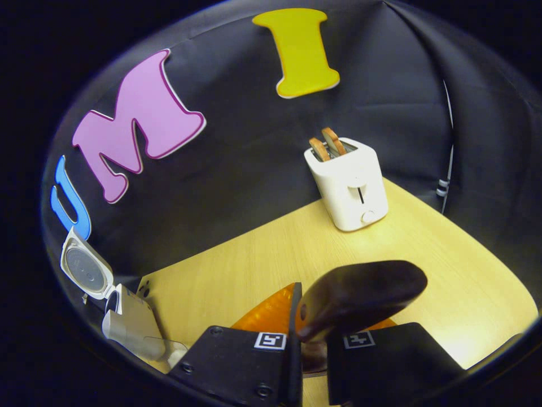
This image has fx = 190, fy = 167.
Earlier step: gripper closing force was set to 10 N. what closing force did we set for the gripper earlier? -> The gripper closing force was set to 10 N.
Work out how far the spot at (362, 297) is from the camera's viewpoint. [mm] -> 47 mm
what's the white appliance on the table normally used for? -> toasting bread
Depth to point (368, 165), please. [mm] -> 267 mm
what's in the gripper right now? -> something with a dark, rounded handle
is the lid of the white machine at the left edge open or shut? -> The lid is open, tilted up.
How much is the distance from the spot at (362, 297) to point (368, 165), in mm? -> 279 mm
